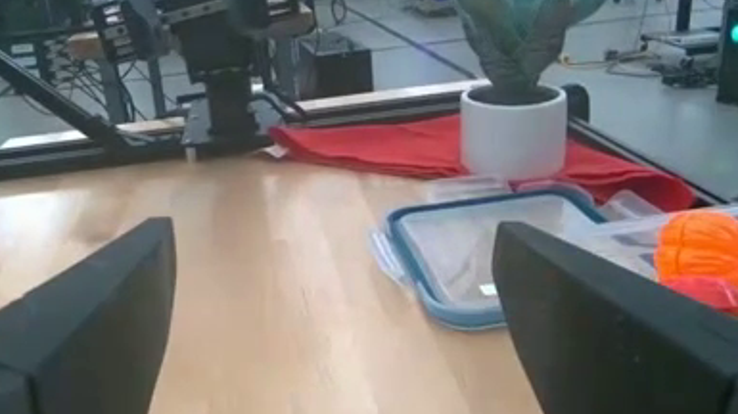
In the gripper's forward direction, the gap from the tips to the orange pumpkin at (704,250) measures 181 mm.
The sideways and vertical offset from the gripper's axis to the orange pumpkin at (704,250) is 202 mm to the right and 100 mm down.
